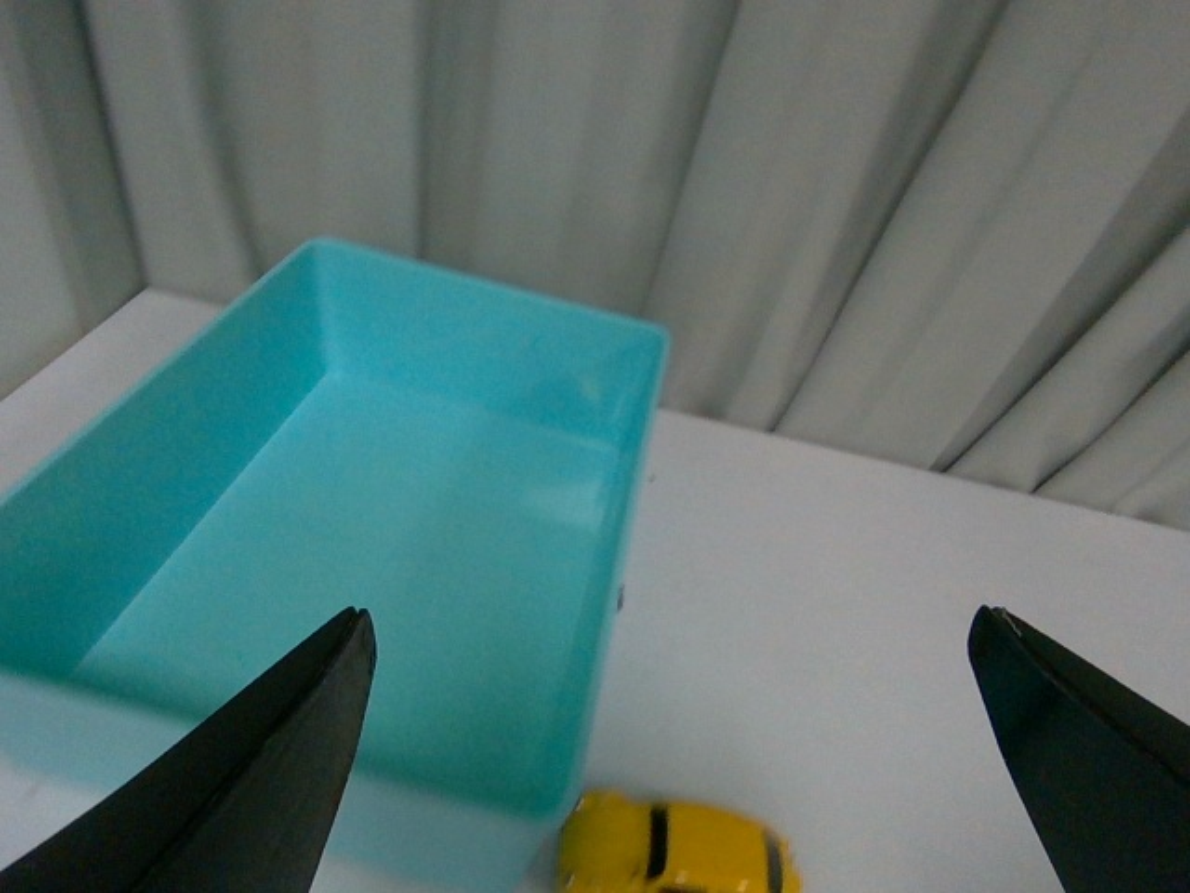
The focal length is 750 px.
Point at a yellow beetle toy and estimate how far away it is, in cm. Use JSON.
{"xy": [679, 847], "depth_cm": 29.4}
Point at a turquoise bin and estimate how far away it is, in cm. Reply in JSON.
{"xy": [642, 356], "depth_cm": 47.3}
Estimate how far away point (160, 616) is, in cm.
36.1
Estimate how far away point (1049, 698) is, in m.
0.085
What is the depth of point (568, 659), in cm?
39.1
